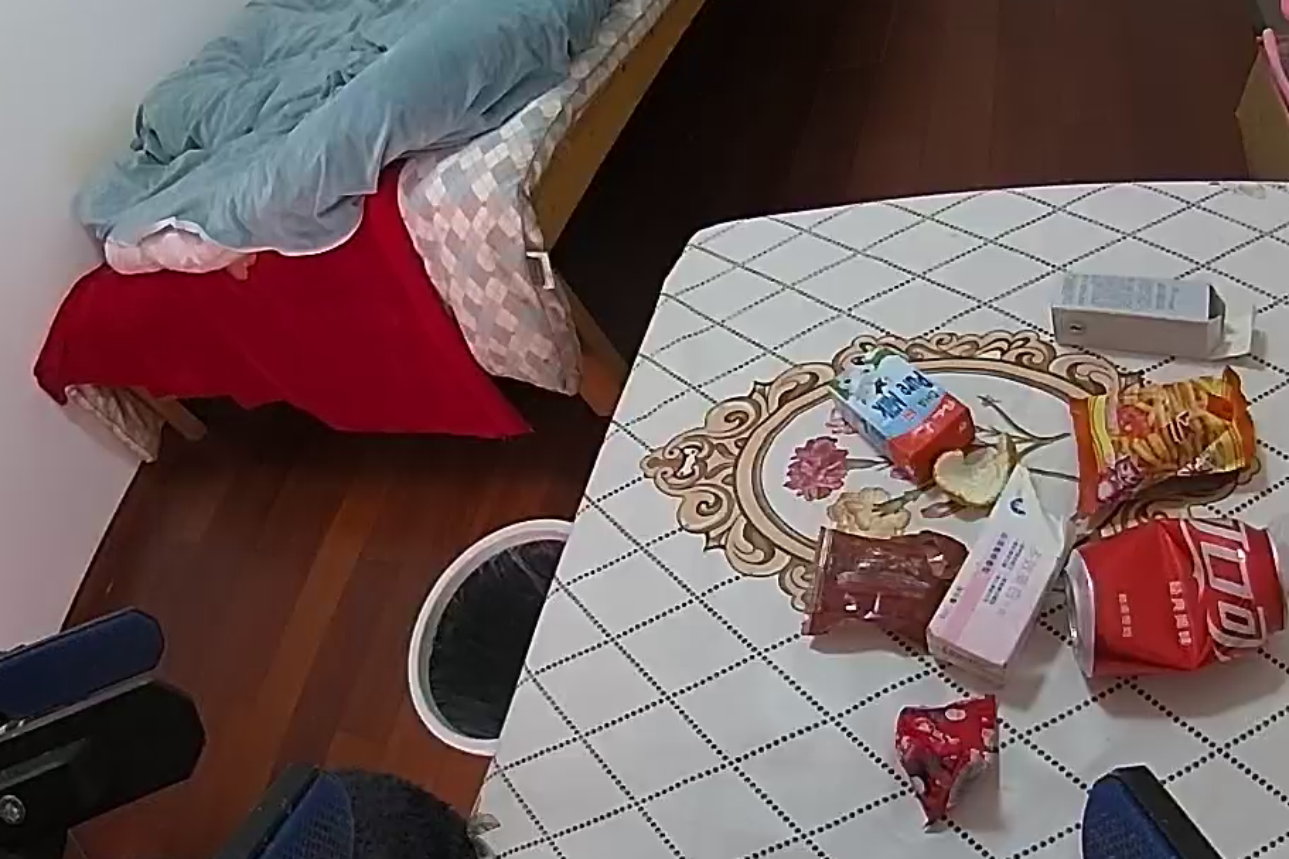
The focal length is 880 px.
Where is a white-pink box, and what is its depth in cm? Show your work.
Pixel: (991, 603)
Opposite edges: (967, 556), (1044, 597)
Apparent span = √((1044 - 967)² + (597 - 556)²) = 87 px
Actual span ≈ 4.6 cm
Depth = focal length · actual span / apparent span = 880 · 4.6 / 87 = 46.5 cm
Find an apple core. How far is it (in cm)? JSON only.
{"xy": [974, 471], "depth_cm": 50.3}
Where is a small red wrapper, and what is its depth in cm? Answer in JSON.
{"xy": [945, 752], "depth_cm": 40.0}
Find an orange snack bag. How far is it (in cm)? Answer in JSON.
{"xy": [1158, 429], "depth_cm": 46.3}
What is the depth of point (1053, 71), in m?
1.383
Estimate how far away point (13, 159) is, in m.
1.469
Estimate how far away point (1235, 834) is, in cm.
34.8
